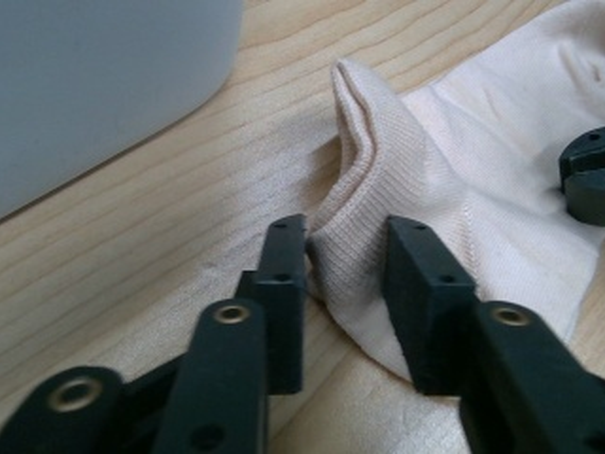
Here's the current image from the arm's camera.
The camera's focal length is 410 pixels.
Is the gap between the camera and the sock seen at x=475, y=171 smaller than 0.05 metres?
No.

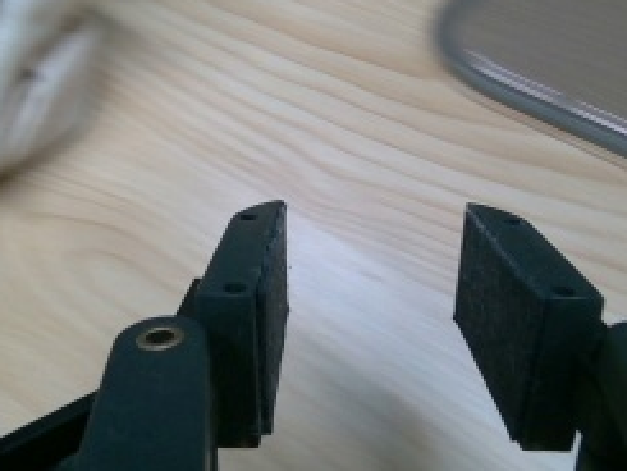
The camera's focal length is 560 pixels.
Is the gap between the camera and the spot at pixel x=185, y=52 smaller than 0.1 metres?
No.

